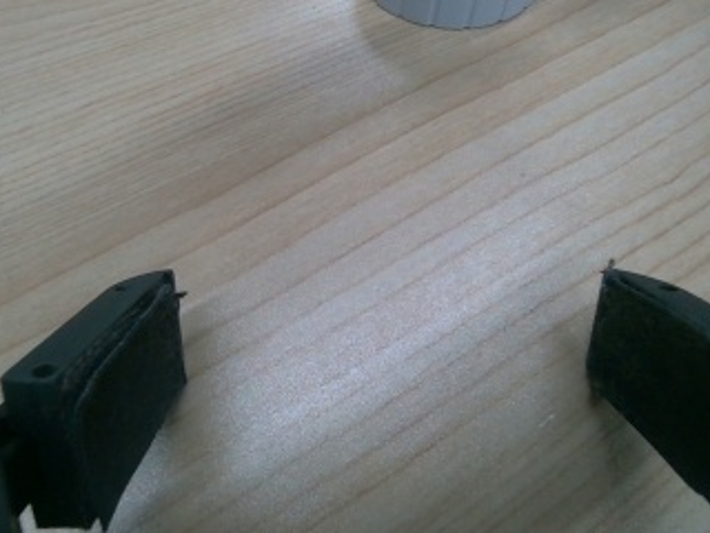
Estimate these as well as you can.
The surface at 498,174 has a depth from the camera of 120 mm.
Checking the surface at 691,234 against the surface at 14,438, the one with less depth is the surface at 14,438.
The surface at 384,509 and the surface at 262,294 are 49 mm apart.
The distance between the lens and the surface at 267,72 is 132 mm.
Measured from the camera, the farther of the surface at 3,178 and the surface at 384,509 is the surface at 3,178.
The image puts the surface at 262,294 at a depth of 106 mm.
